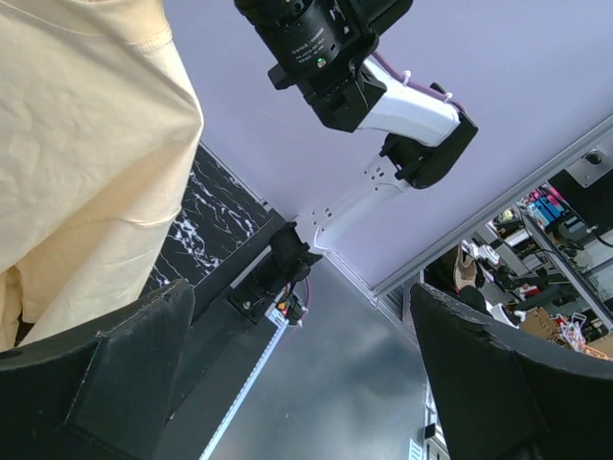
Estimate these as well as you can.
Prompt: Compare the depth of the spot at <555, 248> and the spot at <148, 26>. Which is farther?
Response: The spot at <555, 248>

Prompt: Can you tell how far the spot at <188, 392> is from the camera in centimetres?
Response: 49.4 cm

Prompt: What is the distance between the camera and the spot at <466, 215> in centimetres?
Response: 87.6 cm

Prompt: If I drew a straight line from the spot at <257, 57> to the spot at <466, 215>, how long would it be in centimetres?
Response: 61.9 cm

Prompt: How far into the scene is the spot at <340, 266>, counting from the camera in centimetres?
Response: 98.2 cm

